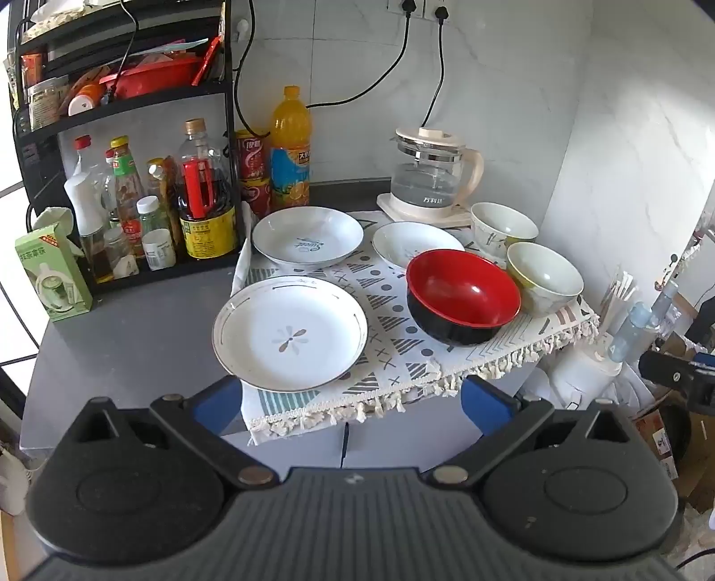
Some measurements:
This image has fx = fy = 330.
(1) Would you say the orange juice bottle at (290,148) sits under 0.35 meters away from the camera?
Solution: no
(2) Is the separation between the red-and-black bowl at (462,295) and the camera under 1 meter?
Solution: yes
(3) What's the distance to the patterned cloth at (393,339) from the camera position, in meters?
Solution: 0.456 meters
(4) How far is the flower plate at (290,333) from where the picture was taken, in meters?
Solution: 0.442 meters
